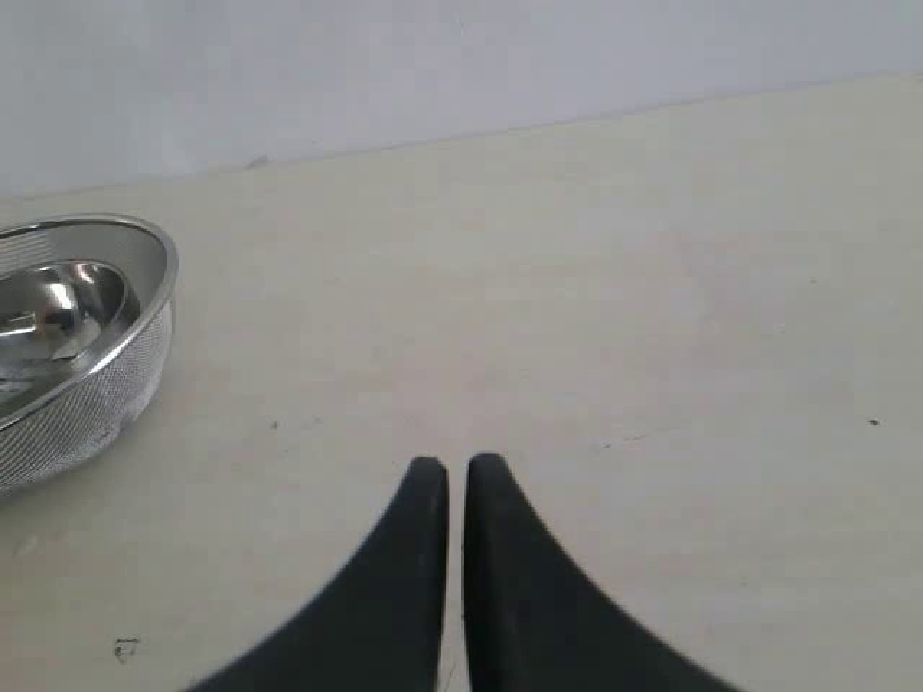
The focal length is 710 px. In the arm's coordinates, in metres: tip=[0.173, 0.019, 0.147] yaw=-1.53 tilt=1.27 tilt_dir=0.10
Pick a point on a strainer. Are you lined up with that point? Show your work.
Strainer: pixel (87, 375)
Spot straight below the gripper: below the picture
Error right in the picture ~ -0.179 m
Error up in the picture ~ 0.158 m
Picture right, in the arm's axes = (cos(yaw), sin(yaw)) = (cos(-1.53), sin(-1.53)) = (0.041, -0.999)
Picture up, in the arm's axes = (-sin(yaw), cos(yaw)) = (0.999, 0.041)
Move = error right * picture right + error up * picture up = -0.179 * (0.041, -0.999) + 0.158 * (0.999, 0.041) = (0.151, 0.185) m
Goal = tip + move = (0.173, 0.019) + (0.151, 0.185) = (0.324, 0.204) m
Distance to move = sqrt(0.151**2 + 0.185**2) = 0.239 m
Lined up (within 0.02 m)? 0.239 >= 0.02, so no
